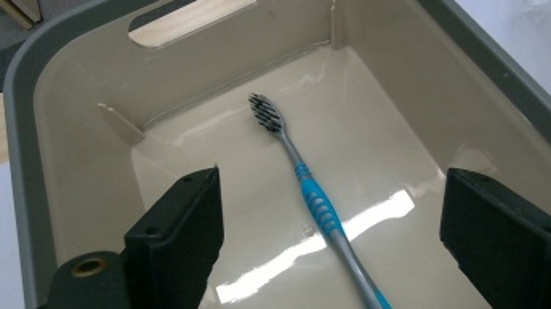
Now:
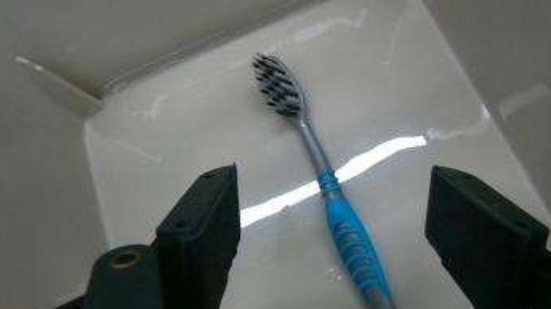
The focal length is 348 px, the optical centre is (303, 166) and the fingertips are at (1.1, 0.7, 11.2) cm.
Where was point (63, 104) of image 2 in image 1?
[120, 135]
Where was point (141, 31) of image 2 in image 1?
[174, 84]
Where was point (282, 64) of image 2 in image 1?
[268, 99]
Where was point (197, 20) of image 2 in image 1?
[210, 76]
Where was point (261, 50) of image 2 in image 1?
[254, 91]
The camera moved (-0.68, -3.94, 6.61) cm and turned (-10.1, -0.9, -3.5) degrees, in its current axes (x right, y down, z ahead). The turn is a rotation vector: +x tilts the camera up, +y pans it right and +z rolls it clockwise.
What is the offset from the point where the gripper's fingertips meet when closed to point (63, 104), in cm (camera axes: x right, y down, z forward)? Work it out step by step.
In image 1: (120, 135)
Lens distortion: small
Corrected for the turn = (120, 135) rotated by (10.1, 0.9, 3.5) degrees = (125, 61)
Disparity in x = 125 - 63 = 62 px
Pixels from centre = 125 - 303 = -178 px
Depth = (focal length · move right - pixels from centre · move ahead) / disparity = (348 · (-0.68) - (-178) · 6.61) / 62 = (-236.64 - (-1176.58)) / 62 = 939.94 / 62 = 15.2 cm
Right of the camera = (x - centre x) · depth / focal length = (63 - 303) · 15.2 / 348 = -10.5 cm
Down from the camera = (y - centre y) · depth / focal length = (104 - 166) · 15.2 / 348 = -2.7 cm
Offset = (right, down, depth) - fingertips = (-10.5, -2.7, 15.2) - (1.1, 0.7, 11.2) = (-11.6, -3.4, 4.0) cm
Between the fingers? no
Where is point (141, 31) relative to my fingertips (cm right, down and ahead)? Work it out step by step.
In image 1: (174, 84)
Lens distortion: small
Corrected for the turn = (174, 84) rotated by (10.1, 0.9, 3.5) degrees = (180, 8)
Disparity in x = 180 - 141 = 39 px
Pixels from centre = 180 - 303 = -123 px
Depth = (focal length · move right - pixels from centre · move ahead) / disparity = (348 · (-0.68) - (-123) · 6.61) / 39 = (-236.64 - (-813.03)) / 39 = 576.39 / 39 = 14.8 cm
Right of the camera = (x - centre x) · depth / focal length = (141 - 303) · 14.8 / 348 = -6.9 cm
Down from the camera = (y - centre y) · depth / focal length = (31 - 166) · 14.8 / 348 = -5.7 cm
Offset = (right, down, depth) - fingertips = (-6.9, -5.7, 14.8) - (1.1, 0.7, 11.2) = (-8.0, -6.4, 3.6) cm
Between the fingers? no
